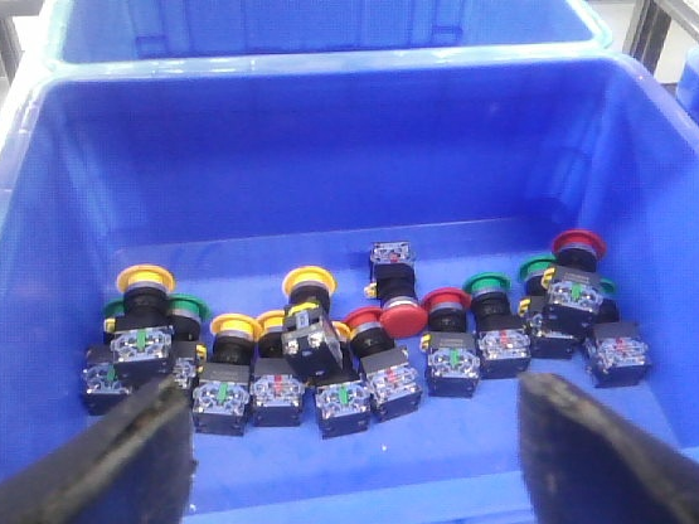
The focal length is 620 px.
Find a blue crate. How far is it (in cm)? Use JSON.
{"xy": [93, 30], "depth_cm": 53.8}
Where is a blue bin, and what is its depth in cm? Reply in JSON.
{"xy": [231, 179], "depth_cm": 48.9}
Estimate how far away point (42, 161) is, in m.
0.386
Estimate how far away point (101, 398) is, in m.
0.407
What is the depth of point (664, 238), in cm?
42.5
